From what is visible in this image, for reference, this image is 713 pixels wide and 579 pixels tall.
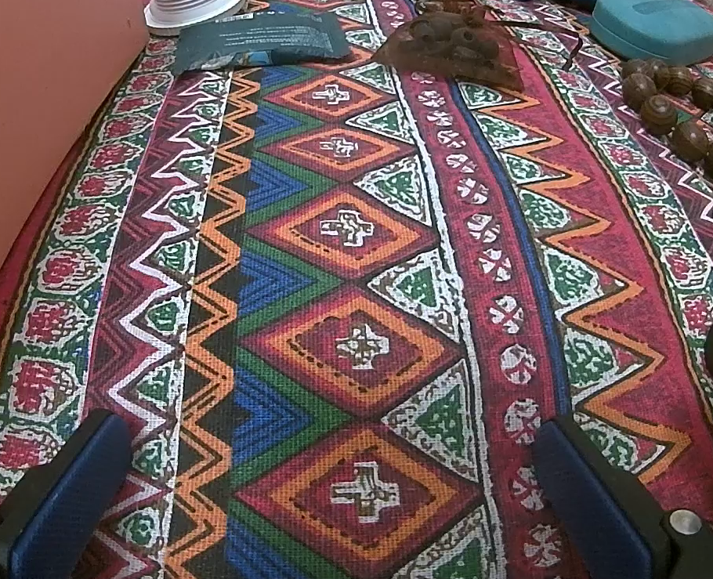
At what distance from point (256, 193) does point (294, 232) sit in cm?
2.3

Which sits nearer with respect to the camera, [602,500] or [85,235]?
[602,500]

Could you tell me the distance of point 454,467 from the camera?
0.106 meters

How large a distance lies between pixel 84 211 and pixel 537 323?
0.156 m

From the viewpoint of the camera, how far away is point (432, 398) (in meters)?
0.117

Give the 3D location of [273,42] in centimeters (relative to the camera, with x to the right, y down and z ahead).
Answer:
(-4.1, -12.5, 21.9)

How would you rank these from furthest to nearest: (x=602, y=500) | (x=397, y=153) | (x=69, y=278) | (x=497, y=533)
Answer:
(x=397, y=153)
(x=69, y=278)
(x=497, y=533)
(x=602, y=500)

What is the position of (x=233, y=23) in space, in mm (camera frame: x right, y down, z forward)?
(-67, -148, 235)

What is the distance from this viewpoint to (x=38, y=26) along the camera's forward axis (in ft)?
0.436

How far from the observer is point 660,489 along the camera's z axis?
100mm

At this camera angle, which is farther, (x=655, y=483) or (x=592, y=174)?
(x=592, y=174)

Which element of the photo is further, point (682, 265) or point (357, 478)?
point (682, 265)

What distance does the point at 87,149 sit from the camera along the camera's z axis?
17.5cm

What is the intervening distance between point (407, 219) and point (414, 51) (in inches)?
4.55

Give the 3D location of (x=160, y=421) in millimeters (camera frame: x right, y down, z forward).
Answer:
(-48, 33, 109)

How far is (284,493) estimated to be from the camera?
0.102 m

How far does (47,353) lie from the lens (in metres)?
0.118

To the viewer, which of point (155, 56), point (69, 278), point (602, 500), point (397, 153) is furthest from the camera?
point (155, 56)

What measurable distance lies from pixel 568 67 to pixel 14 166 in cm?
27.4

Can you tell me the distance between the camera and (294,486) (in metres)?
0.103

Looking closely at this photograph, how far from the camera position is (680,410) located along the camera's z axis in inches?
4.48

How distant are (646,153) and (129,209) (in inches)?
8.61

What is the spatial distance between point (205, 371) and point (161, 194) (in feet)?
0.242
